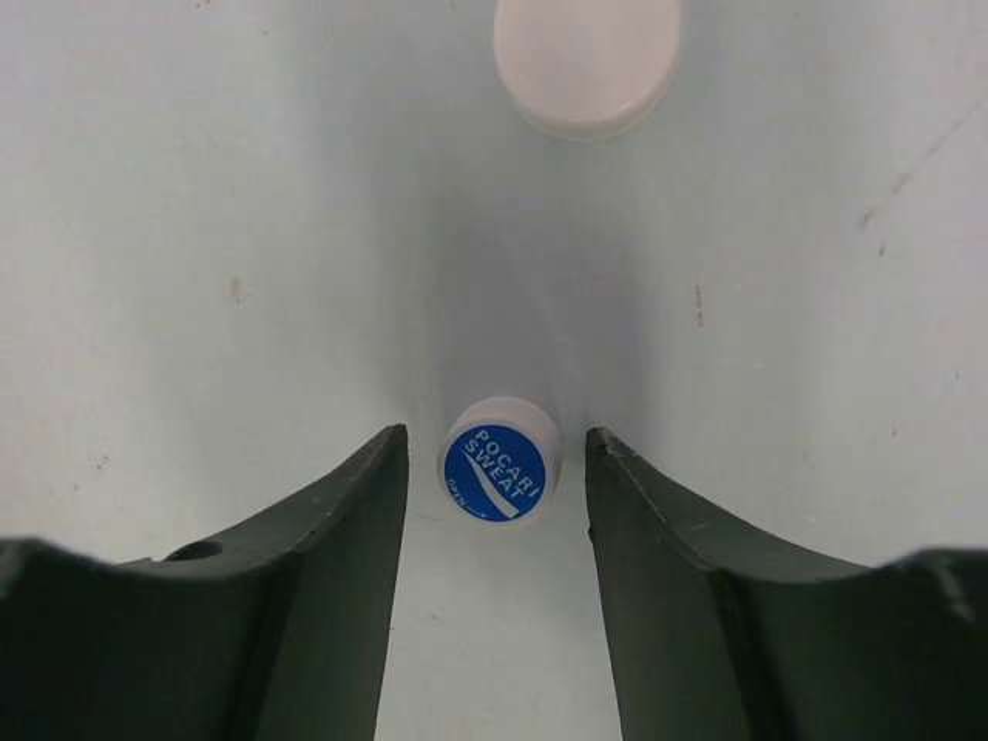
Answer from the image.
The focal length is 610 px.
Which direction and how far sideways to align the fingertips with the white cap at <587, 64>, in millimetres? Leave out the unit. Count right as positive.
Answer: 20
How close are the fingertips to the blue cap at <502, 465>, distance-wise, in millimetres? Leave out the unit.
Answer: 8
Forward distance along the gripper's pointing direction, fingertips to the white cap at <587, 64>, in millimetres? Leave out the unit.
Answer: 53
